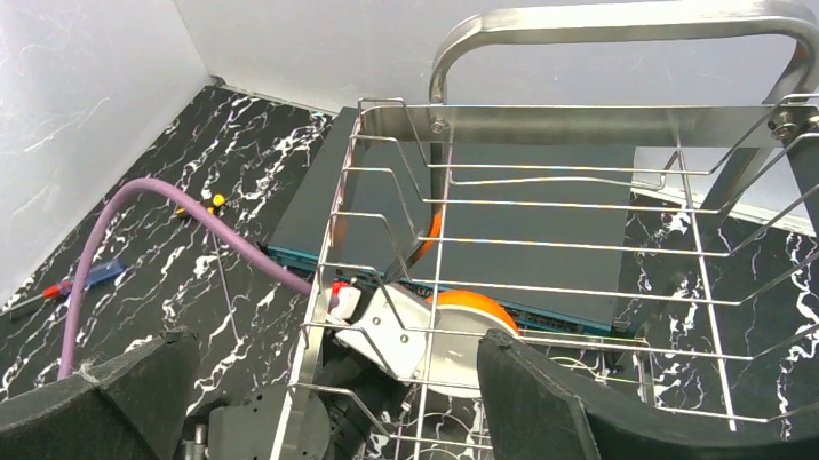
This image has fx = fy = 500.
> Fingertips to the rack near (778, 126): how far?
28 cm
